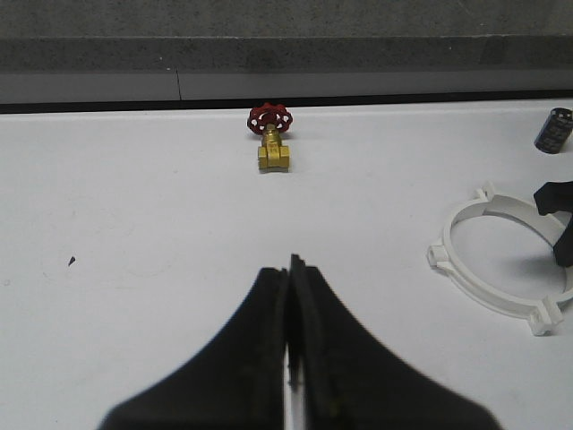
Measured from the camera, the closer of the surface at (223, 322) and the surface at (82, 171) is the surface at (223, 322).
Measured from the camera, the surface at (270, 83) is 55 cm away.
From the surface at (533, 39) to the surface at (223, 322) it is 49 cm.
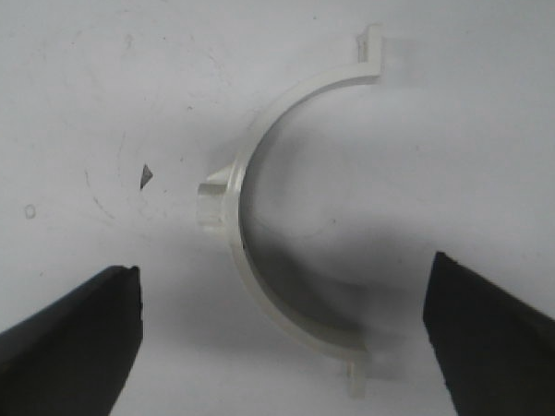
Measured from the camera, the closer of the surface at (232, 5) and the surface at (474, 342) is the surface at (474, 342).
Measured from the camera, the surface at (45, 10) is 20 cm away.
From the surface at (45, 10) to the surface at (287, 414) it is 21 cm.
